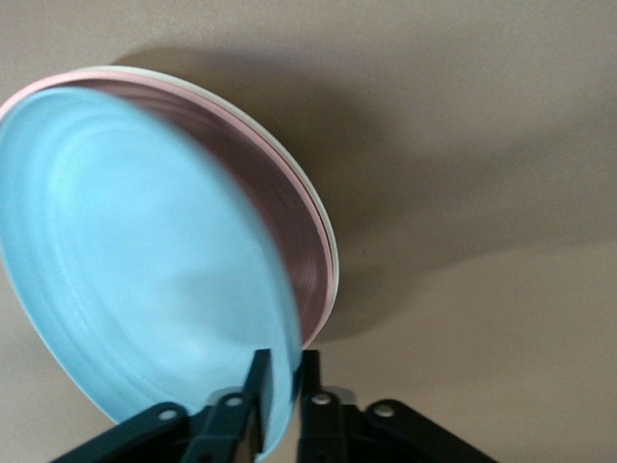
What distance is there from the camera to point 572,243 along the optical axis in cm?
18.1

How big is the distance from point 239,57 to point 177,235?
85 millimetres

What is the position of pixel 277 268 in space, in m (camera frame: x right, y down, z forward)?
(-0.014, 0.014, 0.150)

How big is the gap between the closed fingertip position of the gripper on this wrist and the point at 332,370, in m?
0.113

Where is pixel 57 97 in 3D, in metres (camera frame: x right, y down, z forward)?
(-0.089, -0.047, 0.130)

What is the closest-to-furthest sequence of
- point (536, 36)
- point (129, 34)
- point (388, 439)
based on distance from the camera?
point (388, 439) < point (536, 36) < point (129, 34)

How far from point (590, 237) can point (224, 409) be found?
0.181 metres

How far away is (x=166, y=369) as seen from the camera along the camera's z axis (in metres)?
0.210

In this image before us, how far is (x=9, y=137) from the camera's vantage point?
0.469ft

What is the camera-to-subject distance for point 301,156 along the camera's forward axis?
7.28 inches

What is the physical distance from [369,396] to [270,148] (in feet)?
0.670

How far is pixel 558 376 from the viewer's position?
226 millimetres

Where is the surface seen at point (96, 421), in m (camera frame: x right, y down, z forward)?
(-0.200, 0.176, 0.346)

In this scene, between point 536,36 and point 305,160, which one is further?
point 305,160

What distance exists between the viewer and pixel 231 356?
0.189m

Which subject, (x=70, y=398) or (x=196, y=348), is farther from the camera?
(x=70, y=398)

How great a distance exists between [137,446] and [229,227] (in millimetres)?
79

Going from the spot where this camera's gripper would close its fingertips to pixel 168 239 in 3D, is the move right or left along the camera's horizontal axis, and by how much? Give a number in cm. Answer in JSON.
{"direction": "left", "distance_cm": 5.3}

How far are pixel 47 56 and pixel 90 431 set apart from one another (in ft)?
1.110

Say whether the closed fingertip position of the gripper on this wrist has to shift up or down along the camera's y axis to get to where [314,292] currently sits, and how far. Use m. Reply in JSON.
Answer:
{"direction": "up", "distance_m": 0.029}

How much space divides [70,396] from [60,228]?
0.238m

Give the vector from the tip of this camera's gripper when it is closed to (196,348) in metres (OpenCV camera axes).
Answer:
(-0.050, 0.002, 0.034)

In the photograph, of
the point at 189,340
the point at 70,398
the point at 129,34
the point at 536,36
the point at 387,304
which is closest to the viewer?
the point at 536,36

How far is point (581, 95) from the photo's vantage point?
0.487 feet

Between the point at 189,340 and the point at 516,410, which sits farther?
the point at 516,410

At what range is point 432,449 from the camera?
0.092 m

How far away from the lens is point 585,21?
0.136m
